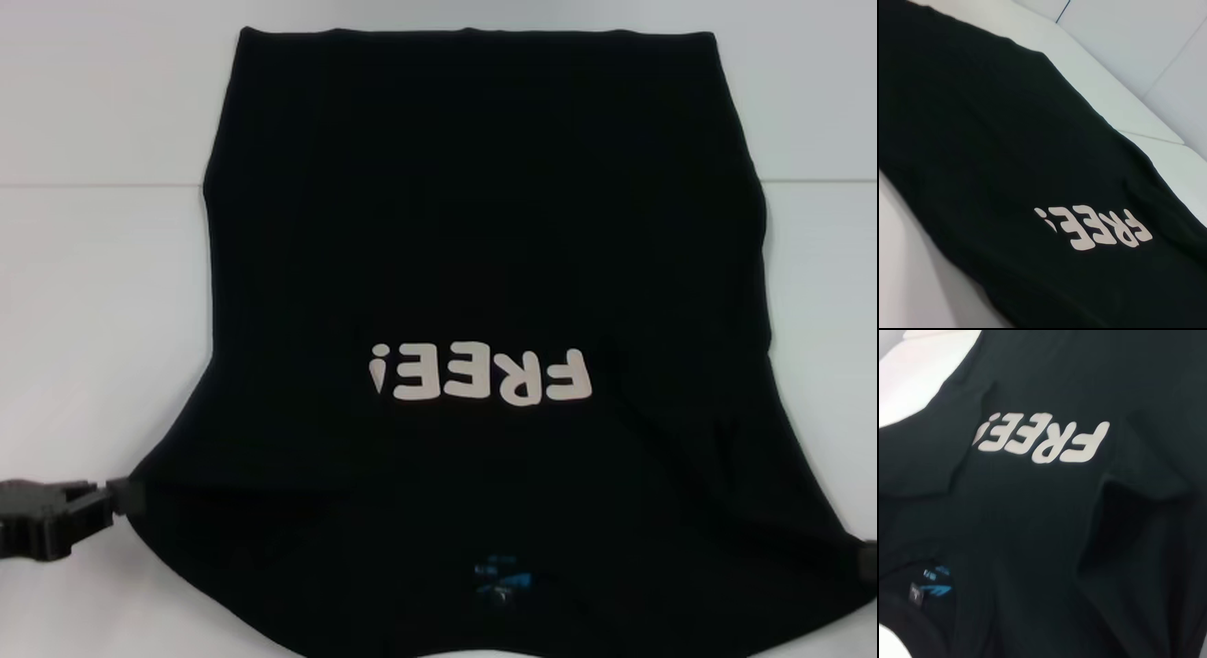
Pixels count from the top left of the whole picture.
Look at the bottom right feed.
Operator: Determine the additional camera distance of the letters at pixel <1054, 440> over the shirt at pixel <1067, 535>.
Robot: 8.5 cm
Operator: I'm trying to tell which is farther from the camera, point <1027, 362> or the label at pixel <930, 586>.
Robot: point <1027, 362>
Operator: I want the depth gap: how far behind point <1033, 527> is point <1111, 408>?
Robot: 5.3 cm
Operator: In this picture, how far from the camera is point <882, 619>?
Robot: 35.4 cm
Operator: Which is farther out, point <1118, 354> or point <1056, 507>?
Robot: point <1118, 354>
